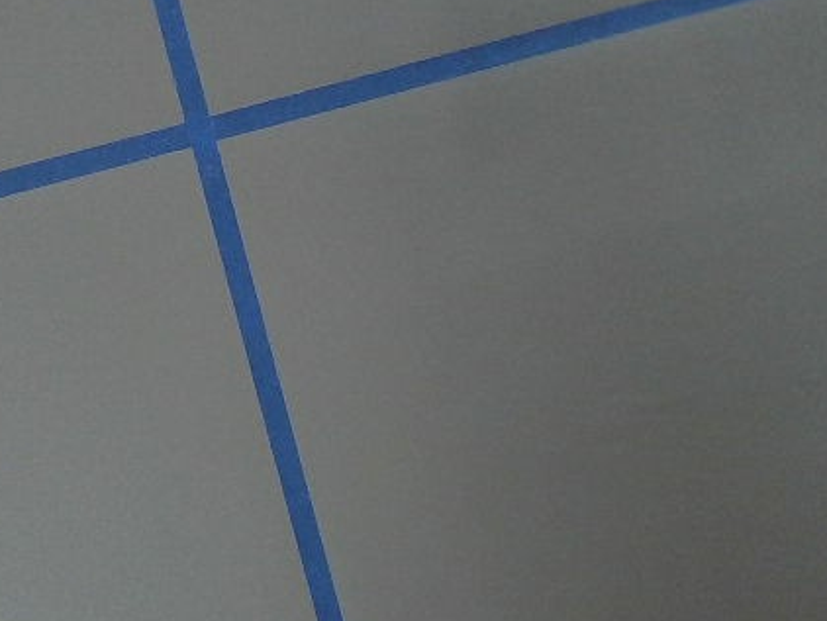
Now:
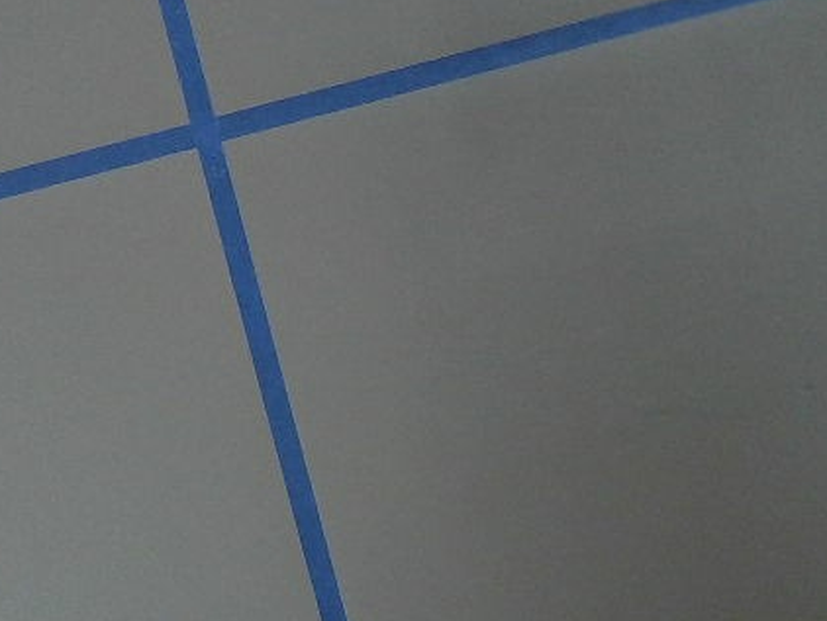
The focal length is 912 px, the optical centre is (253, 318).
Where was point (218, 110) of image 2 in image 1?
[212, 110]
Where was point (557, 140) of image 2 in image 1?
[551, 139]
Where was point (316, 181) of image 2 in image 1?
[310, 180]
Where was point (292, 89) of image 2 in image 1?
[287, 88]
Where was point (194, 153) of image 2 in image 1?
[189, 153]
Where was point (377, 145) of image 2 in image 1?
[371, 145]
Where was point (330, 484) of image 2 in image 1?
[325, 483]
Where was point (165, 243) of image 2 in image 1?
[160, 243]
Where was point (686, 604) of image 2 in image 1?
[682, 602]
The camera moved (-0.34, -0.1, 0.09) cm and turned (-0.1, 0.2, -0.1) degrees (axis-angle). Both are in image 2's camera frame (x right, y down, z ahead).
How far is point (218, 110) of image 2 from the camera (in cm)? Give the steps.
Match in image 1: (212, 110)
Lens distortion: small
Without the rotation = (212, 110) rotated by (0.1, -0.2, 0.1) degrees = (209, 108)
Parallax in x = 209 - 218 = -9 px, too small to triangulate
Depth ≈ 35.8 cm
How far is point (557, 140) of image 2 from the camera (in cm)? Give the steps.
Match in image 1: (551, 139)
Lens distortion: small
Without the rotation = (551, 139) rotated by (0.1, -0.2, 0.1) degrees = (548, 138)
Parallax in x = 548 - 557 = -9 px, too small to triangulate
Depth ≈ 35.9 cm
